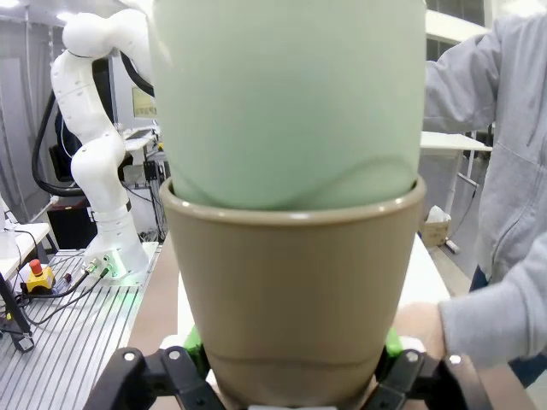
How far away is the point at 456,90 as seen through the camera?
1.325 ft

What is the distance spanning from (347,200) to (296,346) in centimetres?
4.0

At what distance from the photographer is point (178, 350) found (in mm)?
97

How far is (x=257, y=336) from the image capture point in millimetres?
77

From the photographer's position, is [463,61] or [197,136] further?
[463,61]

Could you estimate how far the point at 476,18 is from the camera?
12.746 ft

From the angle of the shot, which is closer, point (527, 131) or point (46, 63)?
point (527, 131)

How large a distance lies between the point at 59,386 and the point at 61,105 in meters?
0.673

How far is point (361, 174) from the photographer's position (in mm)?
64

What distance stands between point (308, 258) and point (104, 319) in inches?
32.74

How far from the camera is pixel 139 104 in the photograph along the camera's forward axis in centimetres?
272.2

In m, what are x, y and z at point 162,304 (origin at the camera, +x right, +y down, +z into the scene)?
(-0.197, 0.172, 0.560)

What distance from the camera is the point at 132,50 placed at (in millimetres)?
614

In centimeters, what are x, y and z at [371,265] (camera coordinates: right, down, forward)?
(2.4, 1.2, 6.8)

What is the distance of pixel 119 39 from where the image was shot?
1.956 ft

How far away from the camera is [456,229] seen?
2086 mm

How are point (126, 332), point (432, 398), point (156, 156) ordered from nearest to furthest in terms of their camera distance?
point (432, 398) → point (126, 332) → point (156, 156)

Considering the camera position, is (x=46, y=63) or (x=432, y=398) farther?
(x=46, y=63)

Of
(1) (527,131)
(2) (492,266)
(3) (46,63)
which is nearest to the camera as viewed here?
(1) (527,131)

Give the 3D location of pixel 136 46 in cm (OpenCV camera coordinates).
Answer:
(-30.0, -39.0, 60.8)

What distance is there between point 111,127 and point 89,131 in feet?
0.234

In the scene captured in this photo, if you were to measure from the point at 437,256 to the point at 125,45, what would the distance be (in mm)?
2026

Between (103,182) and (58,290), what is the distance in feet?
1.277
